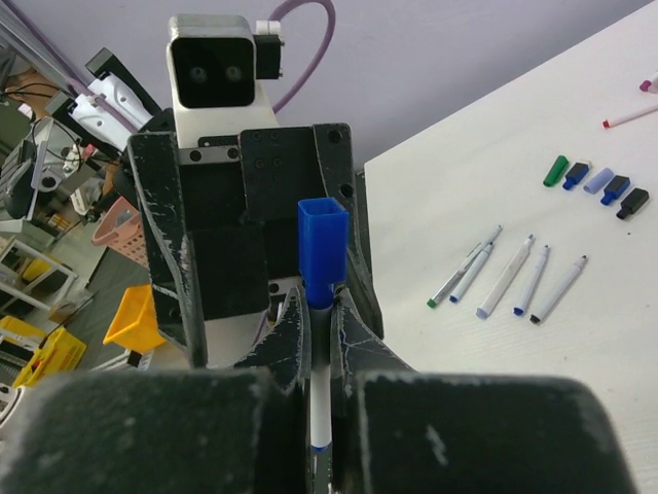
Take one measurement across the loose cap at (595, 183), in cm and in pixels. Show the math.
Physical size ≈ 3.4 cm
Edge pixels: (586, 191), (611, 171)
Apparent size = √((611 - 586)² + (191 - 171)²) = 32 px
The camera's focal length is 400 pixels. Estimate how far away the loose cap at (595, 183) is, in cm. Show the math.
Distance from the camera = focal length × physical size / apparent size = 400 × 3.4 / 32 = 42.5 cm
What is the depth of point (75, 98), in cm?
41.0
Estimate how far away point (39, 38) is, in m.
0.656
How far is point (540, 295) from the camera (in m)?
0.403
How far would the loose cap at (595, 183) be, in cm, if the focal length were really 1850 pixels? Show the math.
Distance from the camera = focal length × physical size / apparent size = 1850 × 3.4 / 32 = 196.6 cm
